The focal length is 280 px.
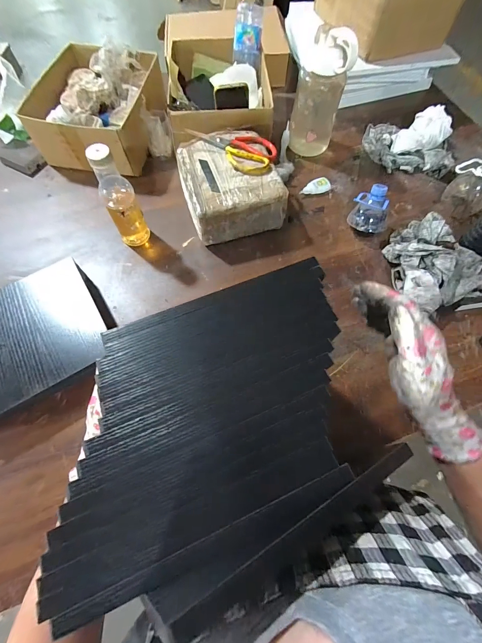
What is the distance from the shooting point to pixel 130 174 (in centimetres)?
70.7

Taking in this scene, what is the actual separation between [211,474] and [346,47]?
0.80m

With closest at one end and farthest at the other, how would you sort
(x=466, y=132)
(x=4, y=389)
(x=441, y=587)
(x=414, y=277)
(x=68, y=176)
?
(x=441, y=587), (x=4, y=389), (x=414, y=277), (x=68, y=176), (x=466, y=132)

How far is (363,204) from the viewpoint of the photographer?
0.62 metres

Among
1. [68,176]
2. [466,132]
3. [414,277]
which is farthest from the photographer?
[466,132]

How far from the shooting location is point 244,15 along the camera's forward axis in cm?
69.0

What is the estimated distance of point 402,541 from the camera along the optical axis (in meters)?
0.21

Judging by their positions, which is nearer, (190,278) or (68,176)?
(190,278)

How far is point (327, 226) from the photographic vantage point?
67.7 centimetres

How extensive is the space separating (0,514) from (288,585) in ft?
1.63

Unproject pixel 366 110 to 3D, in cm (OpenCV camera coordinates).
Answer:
(36.8, -61.8, 82.8)

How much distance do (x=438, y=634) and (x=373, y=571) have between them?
39 millimetres

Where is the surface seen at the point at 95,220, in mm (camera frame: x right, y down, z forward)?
(-340, -235, 661)

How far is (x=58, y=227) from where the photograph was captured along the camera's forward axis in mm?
660

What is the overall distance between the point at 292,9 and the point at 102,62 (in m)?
0.63

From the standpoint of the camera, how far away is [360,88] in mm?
773

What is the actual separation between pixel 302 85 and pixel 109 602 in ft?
2.89

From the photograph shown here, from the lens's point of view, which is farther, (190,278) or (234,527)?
(190,278)

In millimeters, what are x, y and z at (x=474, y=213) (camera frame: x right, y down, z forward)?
(576, -266, 700)

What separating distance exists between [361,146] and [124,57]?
637 millimetres

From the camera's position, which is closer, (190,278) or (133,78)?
(190,278)

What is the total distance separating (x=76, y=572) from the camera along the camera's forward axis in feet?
0.64

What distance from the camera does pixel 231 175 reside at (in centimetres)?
59.5
